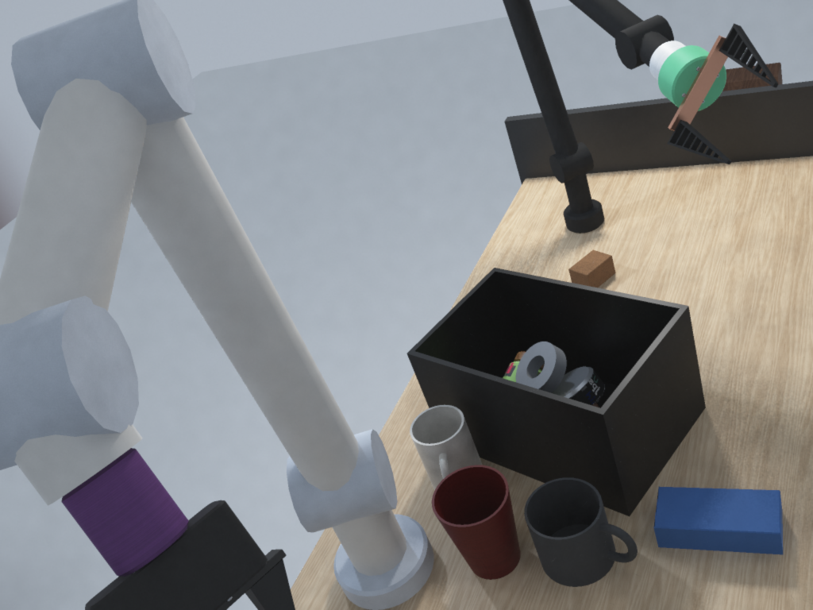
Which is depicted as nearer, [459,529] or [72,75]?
[72,75]

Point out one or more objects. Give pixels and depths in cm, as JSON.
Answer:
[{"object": "box", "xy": [592, 269], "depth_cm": 138.7}]

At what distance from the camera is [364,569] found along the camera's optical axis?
102.4cm

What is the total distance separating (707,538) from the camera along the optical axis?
3.083 feet

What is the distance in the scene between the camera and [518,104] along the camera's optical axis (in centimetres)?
446.6

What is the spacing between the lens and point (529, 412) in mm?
1026

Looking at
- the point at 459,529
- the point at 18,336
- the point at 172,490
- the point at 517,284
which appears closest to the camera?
the point at 18,336

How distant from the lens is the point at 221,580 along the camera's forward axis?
0.58 meters

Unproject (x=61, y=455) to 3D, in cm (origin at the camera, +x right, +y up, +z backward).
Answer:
(-21.5, -9.4, -53.5)

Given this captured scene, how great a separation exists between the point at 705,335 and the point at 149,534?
912 mm

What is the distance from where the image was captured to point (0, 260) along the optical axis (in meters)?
5.03

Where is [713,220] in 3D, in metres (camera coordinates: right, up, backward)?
(0.522, 0.144, -1.456)

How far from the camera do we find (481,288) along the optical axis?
1.21 metres

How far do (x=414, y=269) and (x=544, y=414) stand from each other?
2.47m

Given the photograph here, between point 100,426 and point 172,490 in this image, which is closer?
point 100,426

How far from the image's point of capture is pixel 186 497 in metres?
2.77

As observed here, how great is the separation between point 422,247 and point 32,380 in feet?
10.16

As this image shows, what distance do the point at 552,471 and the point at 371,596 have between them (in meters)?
0.27
